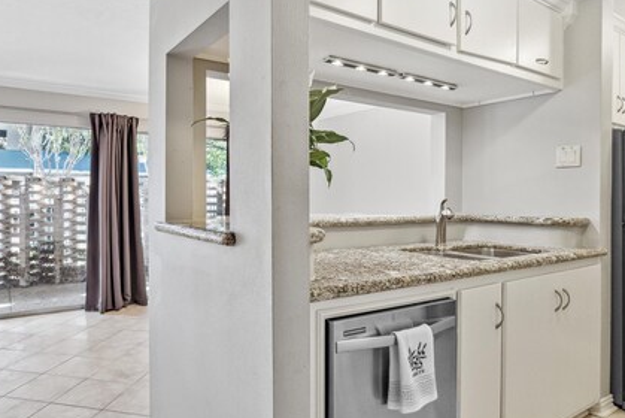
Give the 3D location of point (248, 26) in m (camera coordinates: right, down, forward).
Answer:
(-0.18, -0.50, 1.21)

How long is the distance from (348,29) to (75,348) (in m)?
3.20

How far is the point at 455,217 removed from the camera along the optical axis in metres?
2.98

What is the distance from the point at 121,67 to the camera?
12.5ft

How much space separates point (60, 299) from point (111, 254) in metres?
0.79

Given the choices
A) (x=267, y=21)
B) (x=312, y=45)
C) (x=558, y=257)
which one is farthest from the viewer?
(x=558, y=257)

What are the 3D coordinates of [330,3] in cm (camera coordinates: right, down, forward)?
(5, -70, 153)

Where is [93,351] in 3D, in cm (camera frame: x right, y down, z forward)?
(-172, 111, 332)

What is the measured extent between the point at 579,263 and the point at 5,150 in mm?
4938

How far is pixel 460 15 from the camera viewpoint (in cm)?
203

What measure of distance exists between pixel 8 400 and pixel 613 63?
4044 millimetres

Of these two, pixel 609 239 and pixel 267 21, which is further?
pixel 609 239

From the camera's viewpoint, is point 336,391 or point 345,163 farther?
point 345,163

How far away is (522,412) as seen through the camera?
2005mm

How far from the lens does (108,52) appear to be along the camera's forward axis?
3.38 meters

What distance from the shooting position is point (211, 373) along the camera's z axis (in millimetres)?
1411

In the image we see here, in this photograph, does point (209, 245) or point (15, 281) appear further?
point (15, 281)

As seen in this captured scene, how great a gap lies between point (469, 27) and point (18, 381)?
10.9 feet

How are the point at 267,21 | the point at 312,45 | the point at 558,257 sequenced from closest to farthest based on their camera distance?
the point at 267,21 < the point at 312,45 < the point at 558,257

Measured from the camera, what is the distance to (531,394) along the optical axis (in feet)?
6.73

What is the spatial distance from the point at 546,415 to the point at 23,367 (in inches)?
126

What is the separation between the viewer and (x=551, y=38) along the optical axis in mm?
2560

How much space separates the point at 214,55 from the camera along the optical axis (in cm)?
190
